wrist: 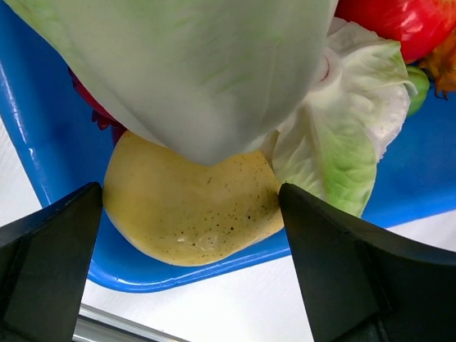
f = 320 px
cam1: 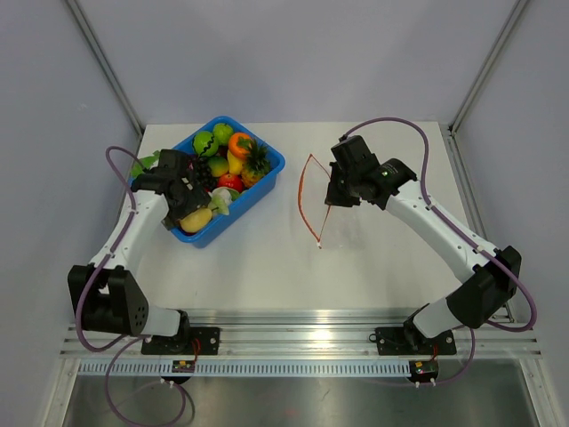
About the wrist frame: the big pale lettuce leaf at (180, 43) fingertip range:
90 millimeters
